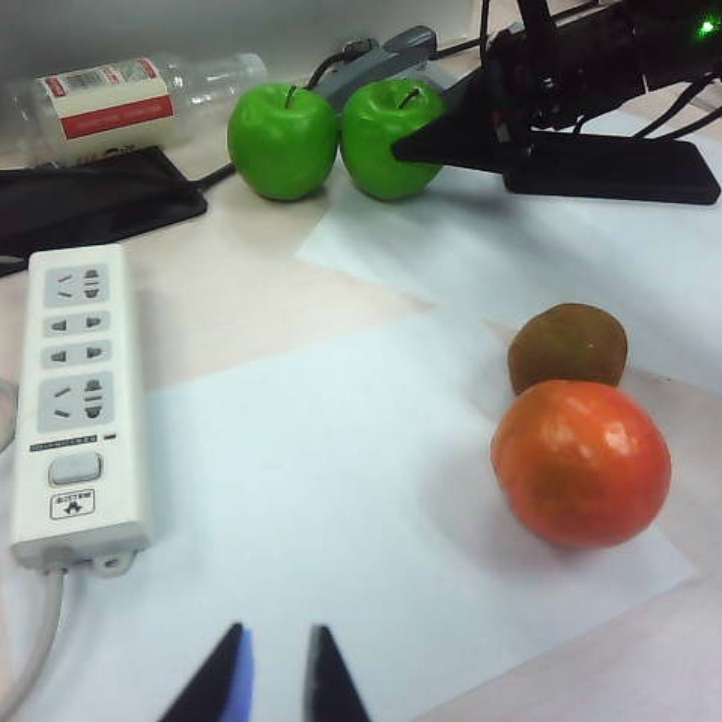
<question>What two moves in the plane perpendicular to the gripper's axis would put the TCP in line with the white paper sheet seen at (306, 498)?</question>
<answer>It's 1.3 centimetres left and 14.8 centimetres down.</answer>
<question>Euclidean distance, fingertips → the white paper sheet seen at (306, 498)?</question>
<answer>It measures 25.2 centimetres.</answer>
